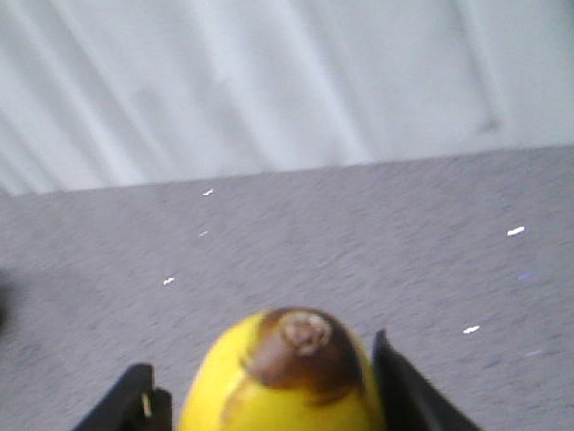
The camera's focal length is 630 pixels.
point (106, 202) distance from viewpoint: 87 centimetres
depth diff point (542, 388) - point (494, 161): -18 centimetres
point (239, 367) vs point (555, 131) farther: point (555, 131)
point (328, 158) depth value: 68 centimetres
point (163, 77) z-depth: 69 centimetres
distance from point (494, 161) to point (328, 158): 18 centimetres
